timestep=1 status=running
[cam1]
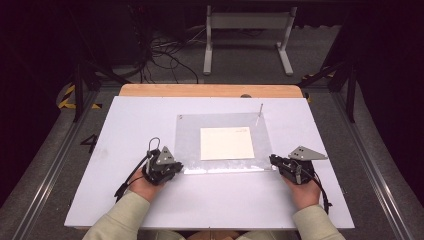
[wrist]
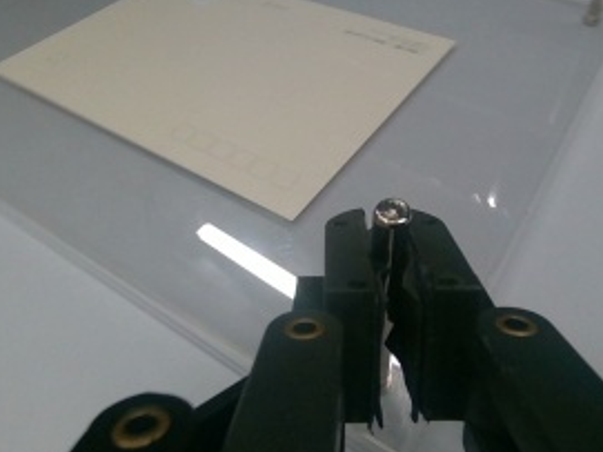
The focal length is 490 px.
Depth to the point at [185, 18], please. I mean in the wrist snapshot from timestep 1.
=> 0.268 m
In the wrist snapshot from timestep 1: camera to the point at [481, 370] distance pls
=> 0.065 m
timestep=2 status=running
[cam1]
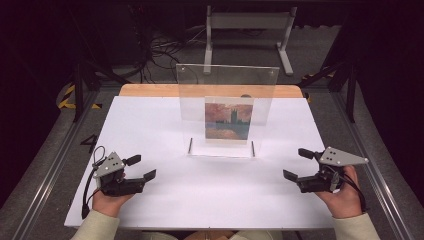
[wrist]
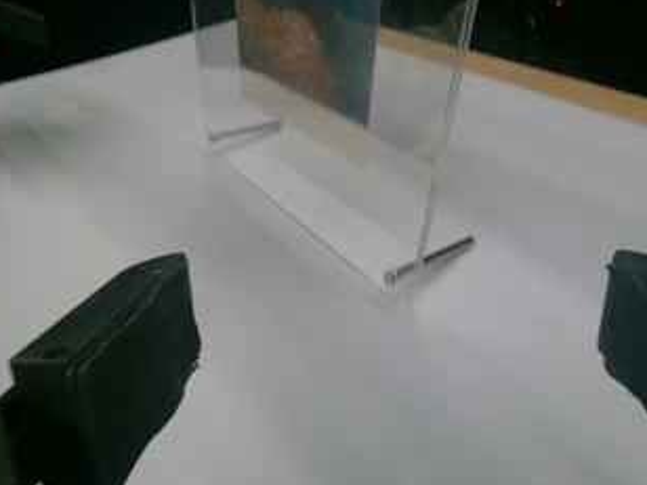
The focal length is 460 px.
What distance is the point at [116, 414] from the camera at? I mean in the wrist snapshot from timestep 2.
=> 0.067 m
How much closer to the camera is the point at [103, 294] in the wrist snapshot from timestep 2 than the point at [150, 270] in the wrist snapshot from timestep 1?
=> 0.085 m
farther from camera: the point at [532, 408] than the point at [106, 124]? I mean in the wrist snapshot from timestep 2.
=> No
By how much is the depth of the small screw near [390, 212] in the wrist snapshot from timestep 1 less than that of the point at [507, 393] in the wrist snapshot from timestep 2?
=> 0.107 m
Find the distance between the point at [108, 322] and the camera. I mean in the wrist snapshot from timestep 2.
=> 0.069 m
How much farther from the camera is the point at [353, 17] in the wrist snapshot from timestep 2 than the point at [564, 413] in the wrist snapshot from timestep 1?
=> 0.160 m
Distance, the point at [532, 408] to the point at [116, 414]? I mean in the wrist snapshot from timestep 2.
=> 0.184 m
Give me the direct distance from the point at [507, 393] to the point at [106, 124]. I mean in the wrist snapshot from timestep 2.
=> 0.420 m
